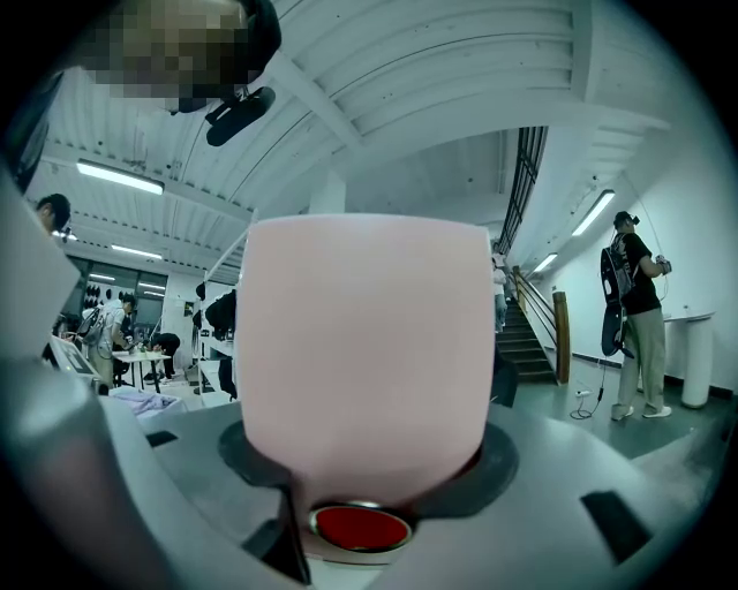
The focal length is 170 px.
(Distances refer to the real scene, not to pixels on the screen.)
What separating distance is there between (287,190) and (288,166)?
388mm

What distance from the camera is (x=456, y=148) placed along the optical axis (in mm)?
3442

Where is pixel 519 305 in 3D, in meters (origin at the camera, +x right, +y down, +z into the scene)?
(3.368, 0.184, 3.190)

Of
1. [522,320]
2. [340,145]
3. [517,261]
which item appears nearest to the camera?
[340,145]

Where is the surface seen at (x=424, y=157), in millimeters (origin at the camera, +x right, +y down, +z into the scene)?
(1511, -3783, 3832)

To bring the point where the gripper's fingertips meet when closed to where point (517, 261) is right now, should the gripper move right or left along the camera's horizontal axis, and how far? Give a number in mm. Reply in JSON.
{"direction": "right", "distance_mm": 3573}

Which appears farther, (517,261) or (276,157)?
(517,261)

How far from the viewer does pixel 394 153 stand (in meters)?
1.191

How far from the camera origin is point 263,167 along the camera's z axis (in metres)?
1.455

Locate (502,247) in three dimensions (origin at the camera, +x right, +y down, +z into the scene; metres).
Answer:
(4.062, -1.541, 4.452)

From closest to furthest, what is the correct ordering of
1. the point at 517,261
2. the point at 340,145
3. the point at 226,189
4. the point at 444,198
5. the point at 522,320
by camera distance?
the point at 340,145, the point at 226,189, the point at 522,320, the point at 517,261, the point at 444,198

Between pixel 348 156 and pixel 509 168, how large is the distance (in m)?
5.626

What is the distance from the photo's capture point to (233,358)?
34.45 inches

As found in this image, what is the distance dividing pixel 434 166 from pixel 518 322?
4.583 metres

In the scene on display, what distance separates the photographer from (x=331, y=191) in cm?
139.5

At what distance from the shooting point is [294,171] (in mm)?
1575

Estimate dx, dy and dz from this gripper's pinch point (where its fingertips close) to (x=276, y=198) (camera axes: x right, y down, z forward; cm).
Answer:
(-121.6, -136.4, 186.5)

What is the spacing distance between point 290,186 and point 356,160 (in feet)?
3.188

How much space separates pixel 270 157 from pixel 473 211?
6373 mm

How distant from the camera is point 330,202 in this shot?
4.517 feet

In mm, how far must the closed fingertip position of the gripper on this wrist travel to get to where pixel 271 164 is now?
2223

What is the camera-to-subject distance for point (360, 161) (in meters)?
1.315

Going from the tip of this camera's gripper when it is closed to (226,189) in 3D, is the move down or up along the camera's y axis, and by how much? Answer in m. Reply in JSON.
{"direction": "up", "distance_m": 1.418}

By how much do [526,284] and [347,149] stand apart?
12.892 ft

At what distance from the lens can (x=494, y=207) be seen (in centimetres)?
498.0

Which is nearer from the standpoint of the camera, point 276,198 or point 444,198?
point 276,198

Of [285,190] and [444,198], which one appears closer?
[285,190]
